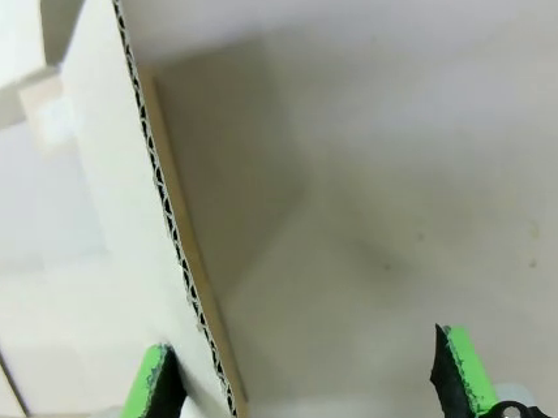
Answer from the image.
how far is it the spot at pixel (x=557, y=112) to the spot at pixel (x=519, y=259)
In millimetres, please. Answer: About 96 millimetres, straight-line.
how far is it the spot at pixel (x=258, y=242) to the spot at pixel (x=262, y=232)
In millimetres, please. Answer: About 8 millimetres, straight-line.
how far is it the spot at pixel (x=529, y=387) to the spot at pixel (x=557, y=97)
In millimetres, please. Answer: About 203 millimetres, straight-line.
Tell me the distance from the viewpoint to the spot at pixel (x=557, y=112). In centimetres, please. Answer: About 25.0 centimetres from the camera.
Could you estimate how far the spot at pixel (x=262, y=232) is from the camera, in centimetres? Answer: Looks like 30.0 centimetres.
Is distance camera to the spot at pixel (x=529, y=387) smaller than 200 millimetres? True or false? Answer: False
